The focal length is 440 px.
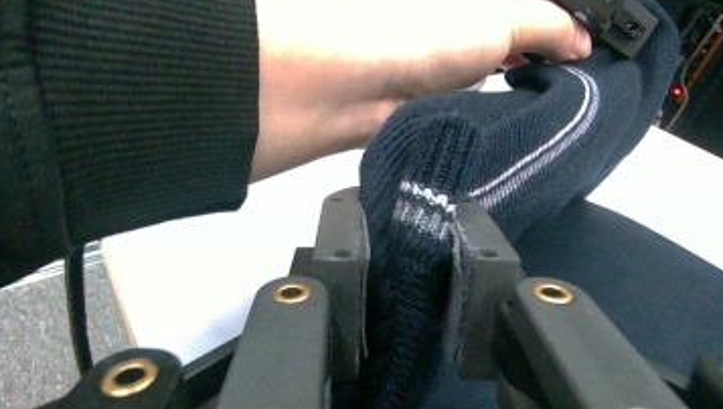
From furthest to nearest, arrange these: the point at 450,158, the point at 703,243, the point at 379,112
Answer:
the point at 703,243, the point at 379,112, the point at 450,158

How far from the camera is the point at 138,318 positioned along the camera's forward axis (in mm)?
212

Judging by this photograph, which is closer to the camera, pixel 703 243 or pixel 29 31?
pixel 29 31

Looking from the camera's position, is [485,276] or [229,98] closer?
[485,276]

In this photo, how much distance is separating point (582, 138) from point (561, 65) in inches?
2.63

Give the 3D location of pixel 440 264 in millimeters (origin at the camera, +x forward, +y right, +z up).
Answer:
(97, 17, -13)

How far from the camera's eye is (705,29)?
1593 millimetres

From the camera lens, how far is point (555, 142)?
0.151 m

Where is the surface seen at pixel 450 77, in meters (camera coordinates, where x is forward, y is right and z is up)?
(0.173, 0.035, 0.049)

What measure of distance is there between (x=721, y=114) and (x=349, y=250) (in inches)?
76.94

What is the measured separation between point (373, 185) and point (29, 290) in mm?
1165

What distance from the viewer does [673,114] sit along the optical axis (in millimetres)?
1714

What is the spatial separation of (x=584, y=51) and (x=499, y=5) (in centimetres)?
6.6

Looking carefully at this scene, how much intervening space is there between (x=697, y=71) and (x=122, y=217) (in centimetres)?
211.0

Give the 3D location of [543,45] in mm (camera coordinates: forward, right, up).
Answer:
(203, 84, 73)

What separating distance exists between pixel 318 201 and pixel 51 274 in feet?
3.334

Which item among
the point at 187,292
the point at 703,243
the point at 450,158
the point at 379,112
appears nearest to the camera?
the point at 450,158

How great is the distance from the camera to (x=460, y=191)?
0.352 ft

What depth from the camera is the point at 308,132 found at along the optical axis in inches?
5.90

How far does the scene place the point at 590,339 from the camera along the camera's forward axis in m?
0.062

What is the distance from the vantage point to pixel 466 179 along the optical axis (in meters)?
0.110

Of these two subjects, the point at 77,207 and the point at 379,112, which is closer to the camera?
the point at 77,207

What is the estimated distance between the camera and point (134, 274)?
23.1 centimetres
